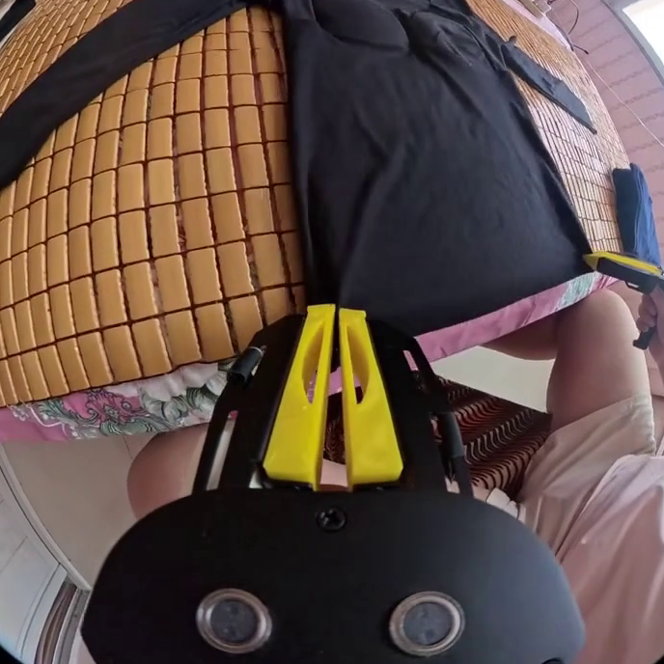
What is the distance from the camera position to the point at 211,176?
180 millimetres

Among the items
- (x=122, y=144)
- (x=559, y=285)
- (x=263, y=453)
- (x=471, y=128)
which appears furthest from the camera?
(x=559, y=285)

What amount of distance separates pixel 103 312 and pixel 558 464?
550 mm

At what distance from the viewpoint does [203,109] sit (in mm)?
169

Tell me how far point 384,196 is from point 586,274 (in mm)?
430

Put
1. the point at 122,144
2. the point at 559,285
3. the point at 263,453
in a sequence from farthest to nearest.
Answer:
1. the point at 559,285
2. the point at 122,144
3. the point at 263,453

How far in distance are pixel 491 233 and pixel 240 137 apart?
270 mm

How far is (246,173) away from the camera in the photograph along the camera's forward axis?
18.8 cm

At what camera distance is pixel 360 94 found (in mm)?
197

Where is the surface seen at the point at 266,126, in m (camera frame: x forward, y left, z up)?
(0.187, 0.058, 0.173)

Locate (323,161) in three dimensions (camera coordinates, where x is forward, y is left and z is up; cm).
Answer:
(19.8, 0.8, 14.1)

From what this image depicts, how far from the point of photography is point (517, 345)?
1.840 ft

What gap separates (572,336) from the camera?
1.302 ft

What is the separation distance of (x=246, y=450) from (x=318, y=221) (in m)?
0.18

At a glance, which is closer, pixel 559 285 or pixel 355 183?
pixel 355 183

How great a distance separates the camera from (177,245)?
0.582 feet

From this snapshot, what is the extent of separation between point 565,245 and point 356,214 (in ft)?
1.14

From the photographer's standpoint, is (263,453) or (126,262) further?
(126,262)

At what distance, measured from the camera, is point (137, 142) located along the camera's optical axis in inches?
6.09

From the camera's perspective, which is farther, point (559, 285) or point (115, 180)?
point (559, 285)

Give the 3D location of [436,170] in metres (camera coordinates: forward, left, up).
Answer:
(0.231, -0.106, 0.161)

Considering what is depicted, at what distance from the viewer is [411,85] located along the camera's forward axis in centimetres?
21.0

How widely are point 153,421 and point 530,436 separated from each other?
20.84 inches
